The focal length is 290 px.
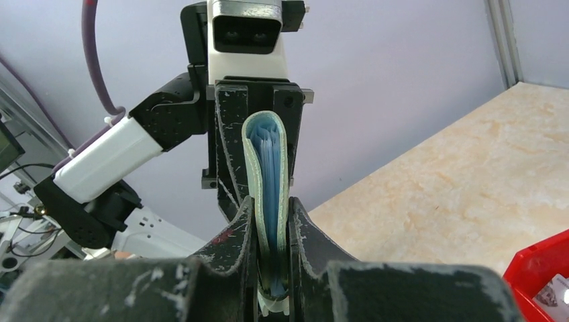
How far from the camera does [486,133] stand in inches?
25.17

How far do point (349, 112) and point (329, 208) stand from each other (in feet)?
0.816

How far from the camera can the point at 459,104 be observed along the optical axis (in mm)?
770

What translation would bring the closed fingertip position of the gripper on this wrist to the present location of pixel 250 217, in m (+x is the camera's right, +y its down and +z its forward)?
(-0.009, 0.000, -0.038)

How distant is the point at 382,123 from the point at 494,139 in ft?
0.818

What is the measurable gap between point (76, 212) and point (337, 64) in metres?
0.589

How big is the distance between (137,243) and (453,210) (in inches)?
21.27

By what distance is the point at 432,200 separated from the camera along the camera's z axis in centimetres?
57.5

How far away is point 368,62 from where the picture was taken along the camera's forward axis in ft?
2.285

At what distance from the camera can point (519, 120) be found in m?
0.616

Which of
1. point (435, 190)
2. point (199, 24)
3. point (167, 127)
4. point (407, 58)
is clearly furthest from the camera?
point (407, 58)

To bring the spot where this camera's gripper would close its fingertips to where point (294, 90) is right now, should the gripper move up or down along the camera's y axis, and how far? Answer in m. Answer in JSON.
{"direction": "up", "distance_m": 0.070}

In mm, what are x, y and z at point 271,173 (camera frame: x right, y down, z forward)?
(-6, 4, 122)

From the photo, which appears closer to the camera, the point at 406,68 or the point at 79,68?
the point at 79,68

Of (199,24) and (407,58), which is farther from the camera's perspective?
(407,58)

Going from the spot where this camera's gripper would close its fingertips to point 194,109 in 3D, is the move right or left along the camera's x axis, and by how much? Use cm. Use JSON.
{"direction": "left", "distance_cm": 8.5}

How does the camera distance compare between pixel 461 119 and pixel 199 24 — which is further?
pixel 461 119

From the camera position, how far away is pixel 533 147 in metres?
0.545

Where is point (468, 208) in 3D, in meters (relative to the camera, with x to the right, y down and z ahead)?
(0.332, 0.082, 0.519)

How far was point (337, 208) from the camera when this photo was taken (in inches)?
28.19

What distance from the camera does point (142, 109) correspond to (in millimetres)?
301

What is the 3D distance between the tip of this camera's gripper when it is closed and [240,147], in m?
0.065

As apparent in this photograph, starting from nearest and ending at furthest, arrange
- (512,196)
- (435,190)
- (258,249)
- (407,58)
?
(258,249) → (512,196) → (435,190) → (407,58)

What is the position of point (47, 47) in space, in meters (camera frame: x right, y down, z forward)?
(-0.484, -0.237, 0.587)

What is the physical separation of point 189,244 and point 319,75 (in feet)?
1.549

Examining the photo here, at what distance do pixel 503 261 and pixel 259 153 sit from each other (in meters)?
0.468

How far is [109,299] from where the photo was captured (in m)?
0.031
